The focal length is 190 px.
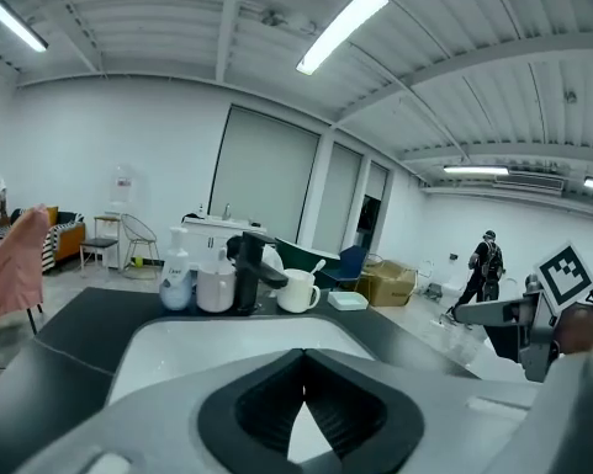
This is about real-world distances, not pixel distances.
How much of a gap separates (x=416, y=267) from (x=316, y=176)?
358.6cm

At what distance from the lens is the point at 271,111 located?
2.784m

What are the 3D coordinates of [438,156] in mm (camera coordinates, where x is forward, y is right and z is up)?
(2848, 2571, 1552)

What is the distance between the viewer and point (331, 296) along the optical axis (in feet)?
1.782

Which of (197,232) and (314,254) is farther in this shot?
(314,254)

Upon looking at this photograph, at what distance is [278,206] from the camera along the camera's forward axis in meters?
3.164

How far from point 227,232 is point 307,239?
1490 mm

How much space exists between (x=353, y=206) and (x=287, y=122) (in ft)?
6.511

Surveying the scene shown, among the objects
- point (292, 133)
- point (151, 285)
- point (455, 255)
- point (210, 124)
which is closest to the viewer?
point (151, 285)

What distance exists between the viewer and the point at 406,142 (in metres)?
3.143

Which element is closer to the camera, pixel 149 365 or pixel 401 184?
pixel 149 365

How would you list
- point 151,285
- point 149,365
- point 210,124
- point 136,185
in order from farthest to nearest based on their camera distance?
point 210,124
point 136,185
point 151,285
point 149,365

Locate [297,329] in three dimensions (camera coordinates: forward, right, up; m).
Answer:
(0.374, 0.002, -0.201)

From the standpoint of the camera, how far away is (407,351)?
1.092ft

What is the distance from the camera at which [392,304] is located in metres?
2.603

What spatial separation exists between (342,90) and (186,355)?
3195 millimetres

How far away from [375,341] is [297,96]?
10.955ft

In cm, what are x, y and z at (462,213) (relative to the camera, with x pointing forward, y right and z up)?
(354.8, 391.9, 67.2)

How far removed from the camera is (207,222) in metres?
2.130

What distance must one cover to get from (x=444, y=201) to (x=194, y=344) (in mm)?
5571

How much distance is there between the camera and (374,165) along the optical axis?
3857mm

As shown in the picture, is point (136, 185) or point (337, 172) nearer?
point (136, 185)

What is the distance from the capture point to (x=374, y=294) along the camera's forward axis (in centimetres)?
249.2
